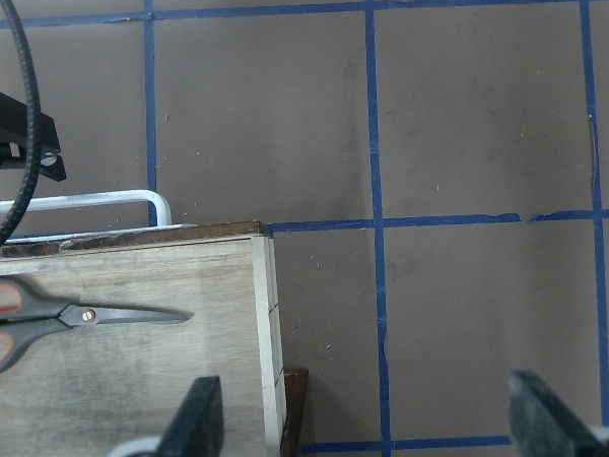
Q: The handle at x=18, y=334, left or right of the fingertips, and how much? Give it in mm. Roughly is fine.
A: 231 millimetres to the left, roughly.
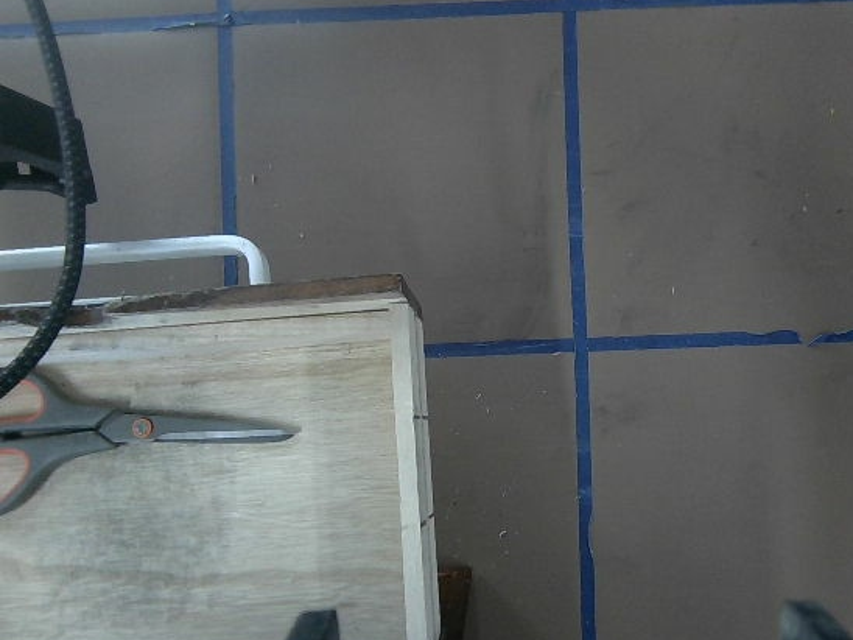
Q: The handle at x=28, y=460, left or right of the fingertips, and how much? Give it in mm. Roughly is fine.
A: 269 millimetres to the left, roughly.
